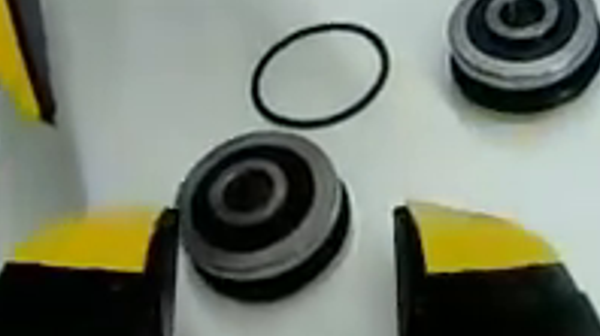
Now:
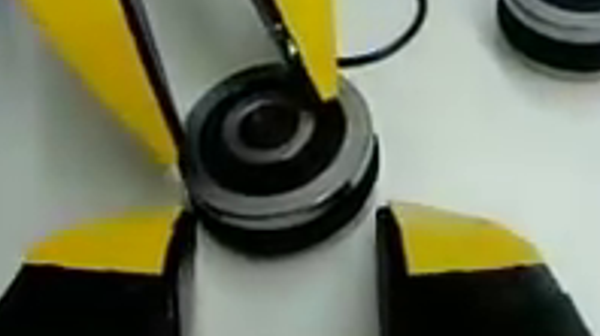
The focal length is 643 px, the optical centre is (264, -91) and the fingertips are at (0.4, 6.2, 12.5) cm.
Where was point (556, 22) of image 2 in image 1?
[502, 73]
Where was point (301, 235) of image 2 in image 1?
[286, 282]
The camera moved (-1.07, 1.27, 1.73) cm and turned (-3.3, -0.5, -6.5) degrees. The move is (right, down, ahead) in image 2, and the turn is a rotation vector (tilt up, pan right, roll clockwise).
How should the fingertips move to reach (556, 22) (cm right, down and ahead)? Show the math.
Same point in image 1: (502, 73)
Lens distortion: too large to triangulate
Depth ≈ 13.4 cm
Right of the camera ≈ 6.6 cm
Down from the camera ≈ 2.6 cm
From the fingertips = (right, down, depth) − fingertips = (6.6, 2.6, 13.4) − (0.4, 6.2, 12.5) = (6.2, -3.6, 0.9) cm
Between the fingers? no
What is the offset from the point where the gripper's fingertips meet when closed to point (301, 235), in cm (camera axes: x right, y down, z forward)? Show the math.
Same point in image 1: (286, 282)
Lens distortion: too large to triangulate
Depth ≈ 11.4 cm
Right of the camera ≈ 0.7 cm
Down from the camera ≈ 6.4 cm
From the fingertips = (right, down, depth) − fingertips = (0.7, 6.4, 11.4) − (0.4, 6.2, 12.5) = (0.3, 0.2, -1.1) cm
Between the fingers? yes
